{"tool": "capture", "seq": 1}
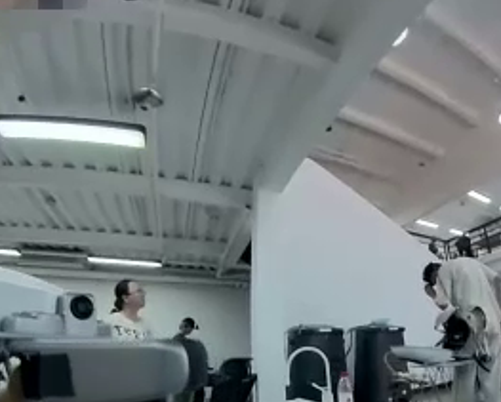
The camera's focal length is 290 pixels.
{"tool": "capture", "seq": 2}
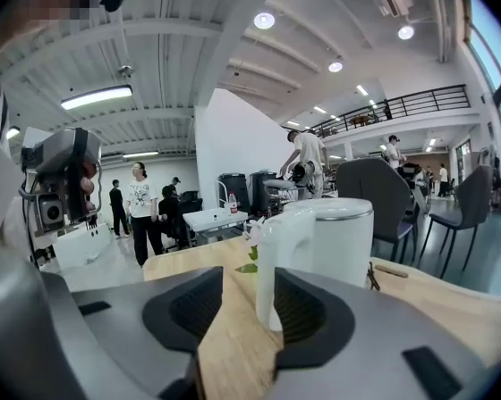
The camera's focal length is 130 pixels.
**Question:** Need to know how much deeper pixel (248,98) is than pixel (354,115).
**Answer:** About 1.52m

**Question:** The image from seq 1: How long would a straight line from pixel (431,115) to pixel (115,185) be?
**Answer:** About 6.17m

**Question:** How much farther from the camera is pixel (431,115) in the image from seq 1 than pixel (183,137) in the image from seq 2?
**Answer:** 1.83m

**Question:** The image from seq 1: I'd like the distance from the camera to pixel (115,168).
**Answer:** About 3.10m

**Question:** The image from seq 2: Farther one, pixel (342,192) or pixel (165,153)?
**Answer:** Pixel (165,153)

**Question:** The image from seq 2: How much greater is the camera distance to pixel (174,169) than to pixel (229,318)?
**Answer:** About 4.17m

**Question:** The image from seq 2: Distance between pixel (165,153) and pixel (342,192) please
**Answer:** About 5.34m

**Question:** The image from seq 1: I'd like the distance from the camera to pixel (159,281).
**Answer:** About 4.92m

